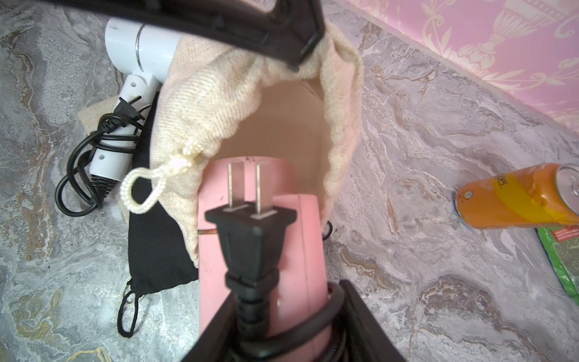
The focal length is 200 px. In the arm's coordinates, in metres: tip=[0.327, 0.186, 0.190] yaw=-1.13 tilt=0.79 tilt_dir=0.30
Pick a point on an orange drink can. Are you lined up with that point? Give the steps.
Orange drink can: pixel (495, 209)
Where the gripper would land, going straight down: (291, 293)
Offset right in the image: about 0.275 m
Offset up in the image: about 0.066 m
Image right, in the arm's axes = (cos(yaw), sin(yaw)) = (cos(-1.13), sin(-1.13)) = (0.427, -0.904)
Image up, in the arm's axes = (-sin(yaw), cos(yaw)) = (0.904, 0.427)
Move = offset right * image right + offset up * image up = 0.275 * (0.427, -0.904) + 0.066 * (0.904, 0.427) = (0.177, -0.220) m
Goal = tip + move = (0.327, 0.186) + (0.177, -0.220) = (0.504, -0.034) m
Distance to move = sqrt(0.177^2 + (-0.220)^2) = 0.282 m
Lined up (within 0.02 m)? 0.282 >= 0.02, so no
